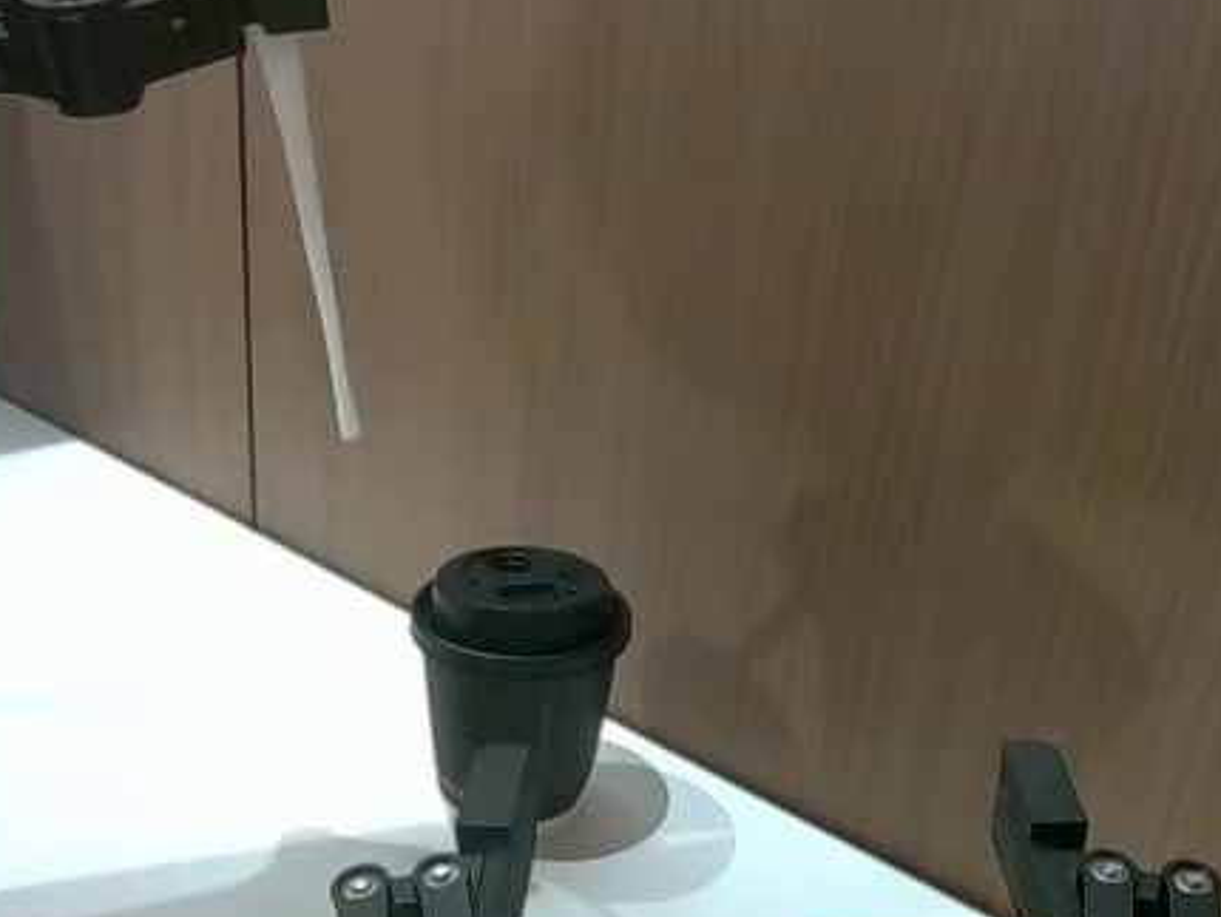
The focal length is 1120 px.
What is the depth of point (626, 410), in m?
0.507
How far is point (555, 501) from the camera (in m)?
0.550
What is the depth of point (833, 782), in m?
0.492
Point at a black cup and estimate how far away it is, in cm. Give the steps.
Pixel: (523, 628)
Edge pixels: (426, 665), (608, 694)
Apparent size = sqrt((608 - 426)**2 + (694 - 665)**2) = 184 px
Actual size ~ 7.2 cm
Depth = focal length * actual size / apparent size = 1120 * 7.2 / 184 = 43.8 cm
